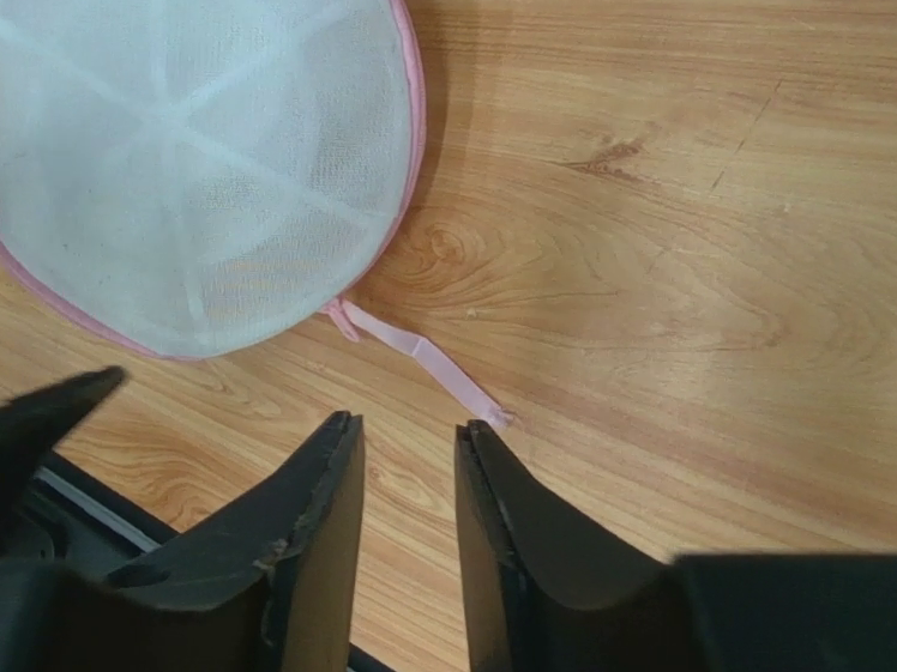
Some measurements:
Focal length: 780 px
How much approach distance remains between the fingertips and the pink strap?
Answer:
11.5 cm.
Is the target, the pink strap, left or right of where the fingers are?
Answer:
Left.
